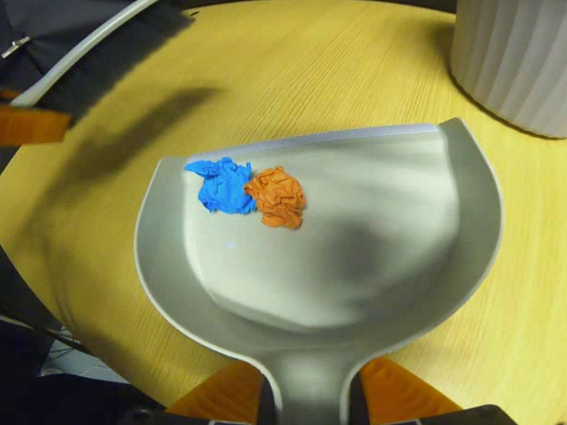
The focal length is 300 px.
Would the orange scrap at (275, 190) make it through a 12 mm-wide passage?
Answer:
no
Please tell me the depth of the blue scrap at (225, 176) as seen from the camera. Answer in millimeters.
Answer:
Roughly 178 mm.
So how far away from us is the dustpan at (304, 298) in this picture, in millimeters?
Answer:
About 149 mm.
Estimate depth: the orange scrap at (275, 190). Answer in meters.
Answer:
Somewhere near 0.170 m.
